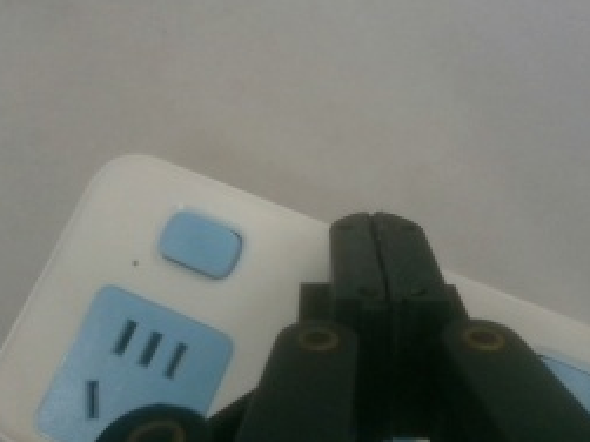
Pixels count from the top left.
Euclidean distance the spot at pixel (88, 125) to the blue button at (198, 243) (centimeters) = 7.0
Euclidean distance the spot at pixel (69, 297) to the spot at pixel (367, 358) (centimeters) = 7.4
Euclidean distance the spot at pixel (135, 280) to the spot at pixel (12, 424) (centimeters) = 3.9
